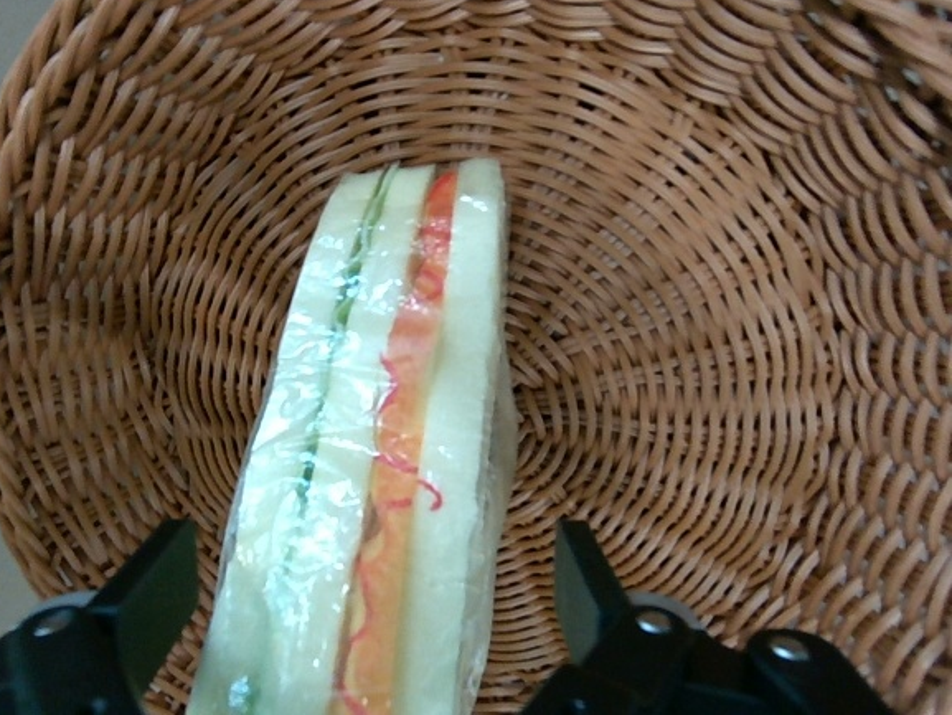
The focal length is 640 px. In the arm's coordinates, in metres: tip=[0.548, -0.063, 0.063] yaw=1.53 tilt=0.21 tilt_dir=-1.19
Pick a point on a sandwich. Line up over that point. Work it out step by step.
Sandwich: at (377, 469)
Spot straight below the gripper: (381, 532)
Offset right in the image ≈ 0.007 m
Offset up in the image ≈ 0.031 m
Image right, in the arm's axes = (cos(yaw), sin(yaw)) = (cos(1.53), sin(1.53)) = (0.041, 0.999)
Image up, in the arm's axes = (-sin(yaw), cos(yaw)) = (-0.999, 0.041)
Move = offset right * image right + offset up * image up = 0.007 * (0.041, 0.999) + 0.031 * (-0.999, 0.041) = (-0.031, 0.008) m
New position = tip + move = (0.548, -0.063) + (-0.031, 0.008) = (0.517, -0.055) m
Length of the move = sqrt((-0.031)^2 + 0.008^2) = 0.032 m
Lined up already (within 0.02 m)? 0.032 >= 0.02, so no
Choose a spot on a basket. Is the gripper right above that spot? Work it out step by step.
Basket: at (721, 253)
Spot straight below the gripper: (381, 532)
Offset right in the image ≈ 0.086 m
Offset up in the image ≈ 0.067 m
Image right, in the arm's axes = (cos(yaw), sin(yaw)) = (cos(1.53), sin(1.53)) = (0.041, 0.999)
Image up, in the arm's axes = (-sin(yaw), cos(yaw)) = (-0.999, 0.041)
Move = offset right * image right + offset up * image up = 0.086 * (0.041, 0.999) + 0.067 * (-0.999, 0.041) = (-0.063, 0.089) m
New position = tip + move = (0.548, -0.063) + (-0.063, 0.089) = (0.485, 0.026) m
Length of the move = sqrt((-0.063)^2 + 0.089^2) = 0.109 m
Lined up (within 0.02 m)? 0.109 >= 0.02, so no
